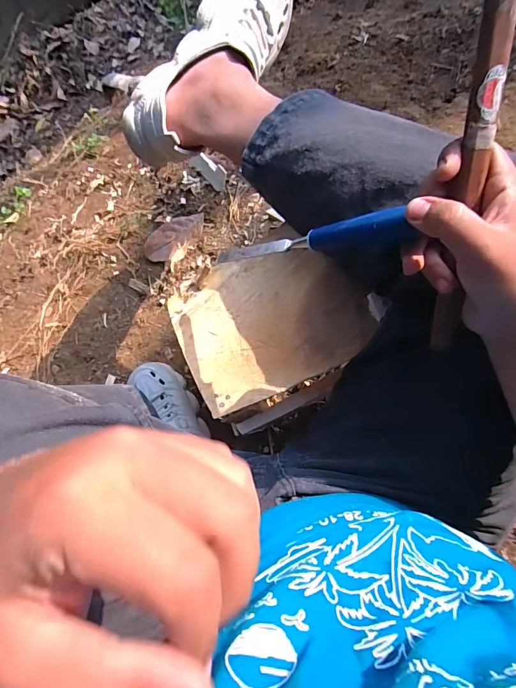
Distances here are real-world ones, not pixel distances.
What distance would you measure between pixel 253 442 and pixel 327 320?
29.9cm

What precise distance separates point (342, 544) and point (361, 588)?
28mm

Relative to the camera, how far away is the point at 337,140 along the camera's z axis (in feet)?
1.19

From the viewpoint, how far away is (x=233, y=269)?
0.47 metres

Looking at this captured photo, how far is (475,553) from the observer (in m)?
0.29

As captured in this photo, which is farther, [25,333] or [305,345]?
[25,333]

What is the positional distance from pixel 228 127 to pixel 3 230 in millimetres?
1106

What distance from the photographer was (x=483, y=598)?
247 mm

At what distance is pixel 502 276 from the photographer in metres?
0.25

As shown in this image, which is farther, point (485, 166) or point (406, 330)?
point (406, 330)

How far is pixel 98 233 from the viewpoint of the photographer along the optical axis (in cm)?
83.2

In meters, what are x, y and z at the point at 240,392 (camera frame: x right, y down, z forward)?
(-0.020, 0.055, 0.447)

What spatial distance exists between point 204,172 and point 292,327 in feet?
1.59

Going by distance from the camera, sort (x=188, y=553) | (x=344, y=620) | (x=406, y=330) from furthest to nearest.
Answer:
(x=406, y=330), (x=344, y=620), (x=188, y=553)

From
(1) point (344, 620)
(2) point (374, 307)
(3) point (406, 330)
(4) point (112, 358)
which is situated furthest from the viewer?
(4) point (112, 358)

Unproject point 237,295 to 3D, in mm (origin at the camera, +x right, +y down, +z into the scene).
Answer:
(-24, -56, 458)

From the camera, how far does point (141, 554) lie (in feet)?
0.36

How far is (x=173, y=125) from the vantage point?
1.481 feet

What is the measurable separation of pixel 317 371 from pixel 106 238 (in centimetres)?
58.6

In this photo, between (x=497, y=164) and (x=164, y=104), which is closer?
(x=497, y=164)

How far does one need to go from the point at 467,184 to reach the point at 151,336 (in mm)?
568

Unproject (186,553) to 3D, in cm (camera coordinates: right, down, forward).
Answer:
(-2.1, 6.1, 11.4)

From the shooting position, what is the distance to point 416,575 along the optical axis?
0.25 meters
